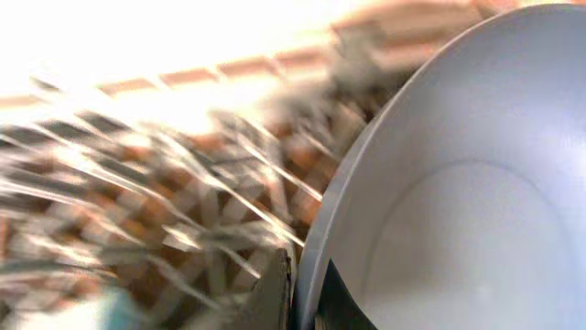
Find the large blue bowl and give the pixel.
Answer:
(439, 211)

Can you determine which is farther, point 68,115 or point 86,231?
point 86,231

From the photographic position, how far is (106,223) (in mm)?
241

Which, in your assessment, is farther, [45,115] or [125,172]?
[125,172]

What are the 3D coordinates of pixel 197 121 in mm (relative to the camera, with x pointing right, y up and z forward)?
(-76, 34, 243)

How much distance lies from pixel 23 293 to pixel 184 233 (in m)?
0.13

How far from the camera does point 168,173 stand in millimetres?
250

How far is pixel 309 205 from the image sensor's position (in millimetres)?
242

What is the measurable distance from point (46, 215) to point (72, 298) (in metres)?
0.07

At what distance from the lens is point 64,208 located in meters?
0.24

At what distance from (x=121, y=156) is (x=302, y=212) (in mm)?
160

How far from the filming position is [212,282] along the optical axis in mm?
227

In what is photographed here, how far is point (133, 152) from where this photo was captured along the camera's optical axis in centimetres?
25.2

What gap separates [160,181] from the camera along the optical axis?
9.80 inches

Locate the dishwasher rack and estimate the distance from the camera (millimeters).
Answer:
(157, 211), 244 millimeters

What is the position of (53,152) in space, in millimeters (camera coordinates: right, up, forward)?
(-196, 9, 244)

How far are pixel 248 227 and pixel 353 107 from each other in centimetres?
13.4

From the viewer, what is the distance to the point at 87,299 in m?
0.23

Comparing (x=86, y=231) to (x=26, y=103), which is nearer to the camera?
(x=26, y=103)
